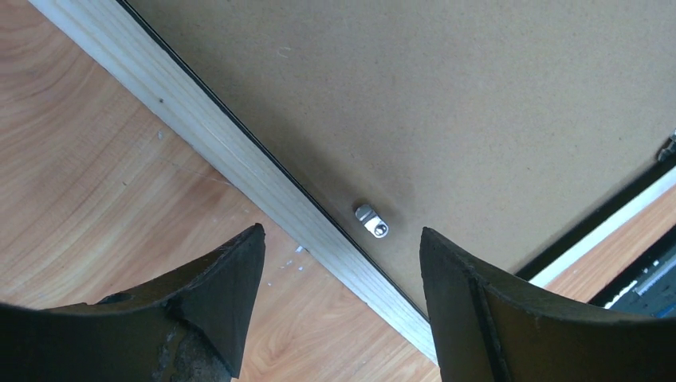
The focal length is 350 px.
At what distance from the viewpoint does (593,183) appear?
208 millimetres

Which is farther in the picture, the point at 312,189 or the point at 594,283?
the point at 594,283

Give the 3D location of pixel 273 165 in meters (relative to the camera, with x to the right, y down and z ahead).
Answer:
(-0.031, -0.013, 0.150)

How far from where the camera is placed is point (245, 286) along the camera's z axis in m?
0.119

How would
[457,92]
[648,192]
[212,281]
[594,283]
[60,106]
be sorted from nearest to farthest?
1. [212,281]
2. [60,106]
3. [457,92]
4. [648,192]
5. [594,283]

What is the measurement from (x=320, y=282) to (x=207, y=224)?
68 mm

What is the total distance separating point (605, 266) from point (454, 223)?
0.490ft

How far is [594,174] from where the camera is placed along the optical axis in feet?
0.673

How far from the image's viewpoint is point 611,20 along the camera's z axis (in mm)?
167

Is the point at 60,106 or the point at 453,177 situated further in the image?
the point at 453,177

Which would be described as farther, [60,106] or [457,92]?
[457,92]

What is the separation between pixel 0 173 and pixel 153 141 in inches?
2.20

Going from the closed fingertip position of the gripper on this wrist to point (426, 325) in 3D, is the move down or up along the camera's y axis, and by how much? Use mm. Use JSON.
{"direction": "down", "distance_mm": 64}

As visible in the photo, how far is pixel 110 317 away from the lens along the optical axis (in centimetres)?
5.2

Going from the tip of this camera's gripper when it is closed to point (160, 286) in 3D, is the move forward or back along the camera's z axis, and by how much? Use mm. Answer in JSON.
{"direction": "back", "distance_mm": 66}

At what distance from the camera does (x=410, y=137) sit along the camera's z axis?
0.165 m

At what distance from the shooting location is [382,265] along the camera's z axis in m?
0.191

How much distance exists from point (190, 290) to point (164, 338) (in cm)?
1.6

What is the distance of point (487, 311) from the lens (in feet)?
0.264

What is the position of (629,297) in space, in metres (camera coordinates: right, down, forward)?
(0.231, 0.084, 0.276)

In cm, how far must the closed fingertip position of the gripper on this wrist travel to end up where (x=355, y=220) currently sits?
2.6

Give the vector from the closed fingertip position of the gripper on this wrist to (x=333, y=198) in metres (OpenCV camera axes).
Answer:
(-0.004, -0.015, 0.017)

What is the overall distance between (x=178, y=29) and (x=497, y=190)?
0.170 meters

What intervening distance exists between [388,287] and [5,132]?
17.8cm

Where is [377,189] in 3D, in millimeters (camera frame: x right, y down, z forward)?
(16, -2, 172)

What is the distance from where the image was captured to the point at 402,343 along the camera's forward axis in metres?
0.225

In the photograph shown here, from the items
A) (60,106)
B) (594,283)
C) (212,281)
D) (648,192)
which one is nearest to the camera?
(212,281)
